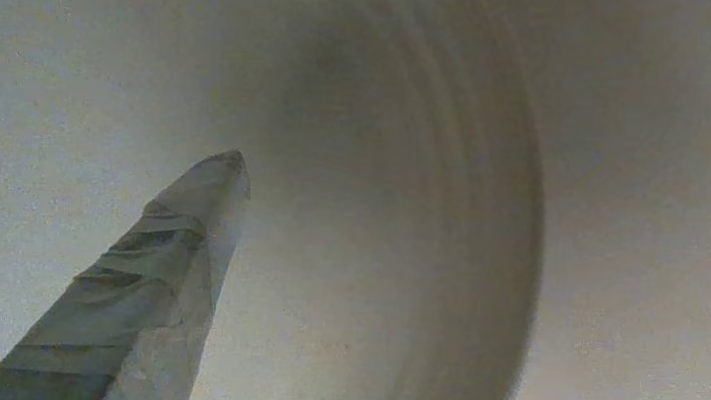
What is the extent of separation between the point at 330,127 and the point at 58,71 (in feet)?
0.22

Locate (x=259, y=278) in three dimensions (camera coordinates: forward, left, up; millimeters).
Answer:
(157, 22, -18)

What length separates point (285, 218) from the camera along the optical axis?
0.16m

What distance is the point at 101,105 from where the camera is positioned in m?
0.17

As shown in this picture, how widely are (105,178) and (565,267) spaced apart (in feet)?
0.36

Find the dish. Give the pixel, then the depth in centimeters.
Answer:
(101, 92), 16.6 centimeters

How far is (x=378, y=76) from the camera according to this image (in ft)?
0.50

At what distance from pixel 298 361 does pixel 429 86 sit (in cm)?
6.9

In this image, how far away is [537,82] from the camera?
15.4cm

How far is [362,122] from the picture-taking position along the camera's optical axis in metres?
0.15

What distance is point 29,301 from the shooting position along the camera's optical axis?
161 mm

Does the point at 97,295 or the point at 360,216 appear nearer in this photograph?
the point at 97,295

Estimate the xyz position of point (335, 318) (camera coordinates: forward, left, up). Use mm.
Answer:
(151, 4, -27)

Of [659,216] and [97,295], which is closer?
[97,295]

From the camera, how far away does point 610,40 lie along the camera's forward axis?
152 mm

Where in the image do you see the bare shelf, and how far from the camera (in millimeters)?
(658,244), 144 millimeters

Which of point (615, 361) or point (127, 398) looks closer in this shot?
point (127, 398)

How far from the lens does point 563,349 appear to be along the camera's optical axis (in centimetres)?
14.4

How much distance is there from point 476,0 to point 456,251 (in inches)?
2.20
